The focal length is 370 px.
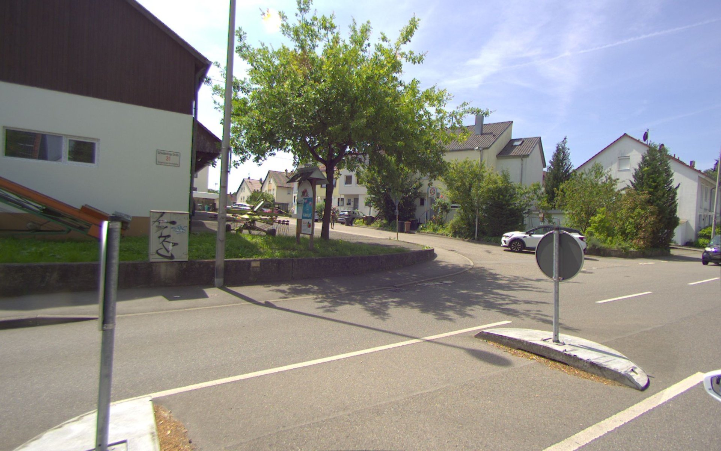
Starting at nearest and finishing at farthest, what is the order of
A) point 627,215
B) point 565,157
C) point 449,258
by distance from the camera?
point 449,258
point 627,215
point 565,157

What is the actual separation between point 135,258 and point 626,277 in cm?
1356

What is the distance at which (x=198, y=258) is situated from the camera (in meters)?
8.11

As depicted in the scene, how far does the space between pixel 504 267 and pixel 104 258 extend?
13.3m

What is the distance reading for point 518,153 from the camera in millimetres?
32137

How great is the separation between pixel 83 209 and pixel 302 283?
219 inches

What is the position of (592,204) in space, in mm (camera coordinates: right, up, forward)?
(16460, 1623, 26575)

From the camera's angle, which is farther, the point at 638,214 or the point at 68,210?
the point at 638,214

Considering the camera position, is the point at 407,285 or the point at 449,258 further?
the point at 449,258

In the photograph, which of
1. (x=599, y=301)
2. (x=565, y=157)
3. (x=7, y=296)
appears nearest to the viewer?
(x=7, y=296)

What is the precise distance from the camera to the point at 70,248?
25.1 feet

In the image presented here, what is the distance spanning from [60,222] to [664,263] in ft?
74.8

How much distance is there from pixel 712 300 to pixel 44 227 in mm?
15429

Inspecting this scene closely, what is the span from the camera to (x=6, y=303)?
5.82 metres

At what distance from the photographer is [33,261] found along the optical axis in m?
6.62

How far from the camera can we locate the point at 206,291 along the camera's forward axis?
7.57m

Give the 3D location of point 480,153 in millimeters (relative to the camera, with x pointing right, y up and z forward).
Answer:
(10042, 6156, 31827)

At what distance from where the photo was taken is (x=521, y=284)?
32.6 feet

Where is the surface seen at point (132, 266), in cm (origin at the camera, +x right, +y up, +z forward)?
(-463, -74, 743)

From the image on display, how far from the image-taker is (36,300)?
609 cm

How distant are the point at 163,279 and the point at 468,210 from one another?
21.6 meters

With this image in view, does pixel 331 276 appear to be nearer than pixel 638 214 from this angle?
Yes

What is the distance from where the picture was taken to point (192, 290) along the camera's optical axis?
7559 millimetres
